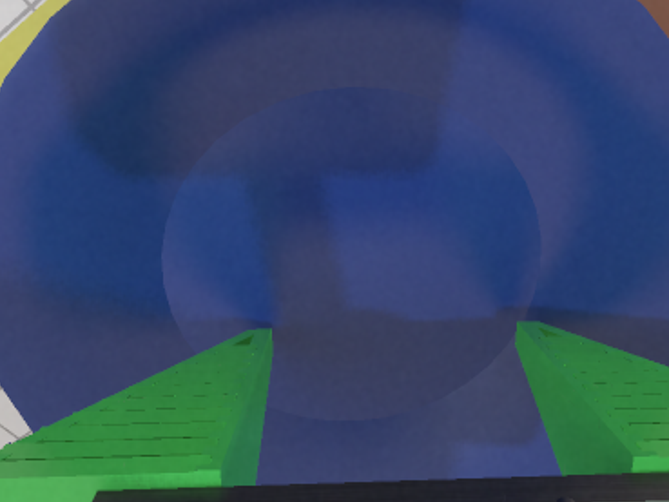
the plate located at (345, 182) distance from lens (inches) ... 5
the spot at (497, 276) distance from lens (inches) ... 6
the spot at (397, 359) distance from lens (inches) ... 6
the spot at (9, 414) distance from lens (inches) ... 6
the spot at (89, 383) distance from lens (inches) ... 6
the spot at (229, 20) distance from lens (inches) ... 4
